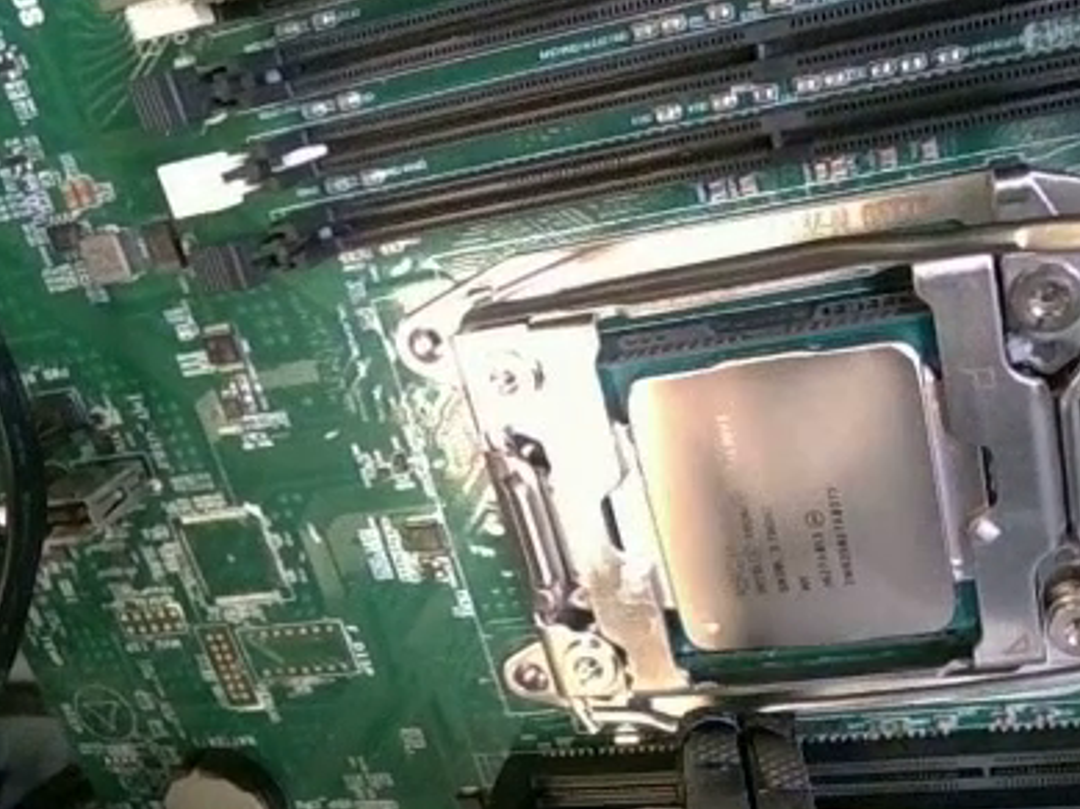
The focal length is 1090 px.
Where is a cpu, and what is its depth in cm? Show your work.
Pixel: (793, 489)
Opposite edges: (656, 523), (949, 481)
Span in pixels = sqrt((949 - 656)^2 + (523 - 481)^2) = 296 px
Physical span: about 3.9 cm
Distance from the camera = focal length * physical span / span in pixels = 1090 * 3.9 / 296 = 14.4 cm
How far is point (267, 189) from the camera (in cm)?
13.6
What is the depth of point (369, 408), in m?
0.16
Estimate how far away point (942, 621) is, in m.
0.15
